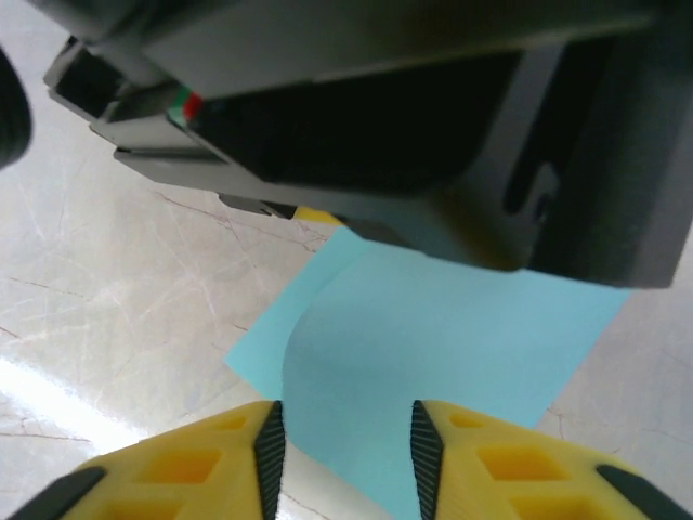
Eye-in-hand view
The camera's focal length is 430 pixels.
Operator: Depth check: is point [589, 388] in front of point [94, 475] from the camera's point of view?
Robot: No.
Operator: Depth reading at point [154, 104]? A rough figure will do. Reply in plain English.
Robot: Somewhere near 48 millimetres.
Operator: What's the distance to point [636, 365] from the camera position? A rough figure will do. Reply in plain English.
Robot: Roughly 153 millimetres.
